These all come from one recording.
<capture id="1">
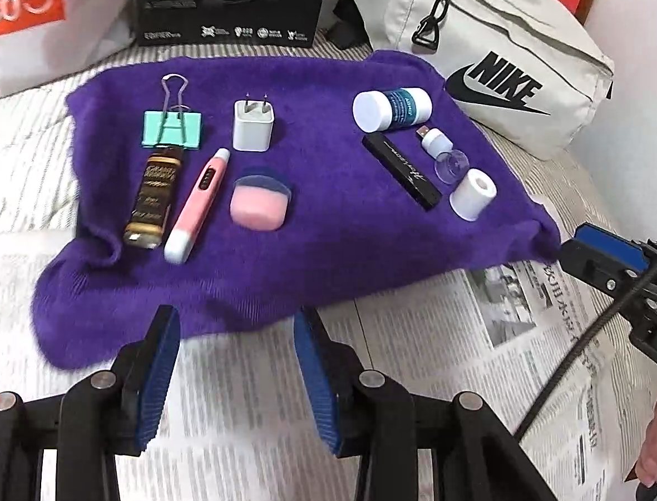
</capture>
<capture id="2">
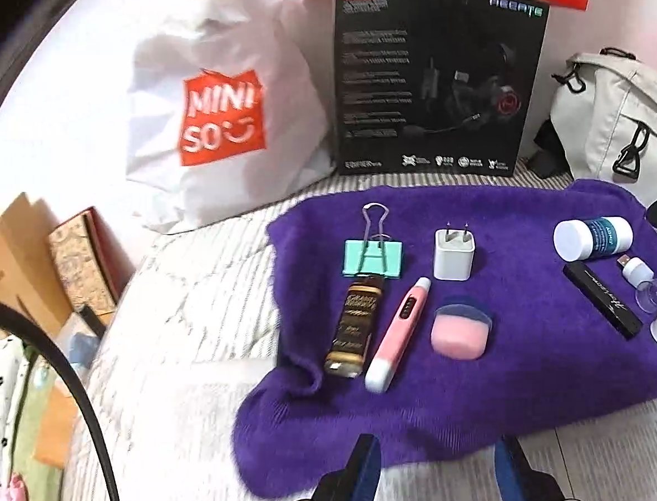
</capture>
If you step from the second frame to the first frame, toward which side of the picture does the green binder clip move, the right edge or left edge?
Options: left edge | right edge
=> left edge
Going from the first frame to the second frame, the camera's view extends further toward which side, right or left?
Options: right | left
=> left
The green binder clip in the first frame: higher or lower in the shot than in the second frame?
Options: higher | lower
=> higher
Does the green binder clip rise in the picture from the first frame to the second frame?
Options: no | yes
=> no
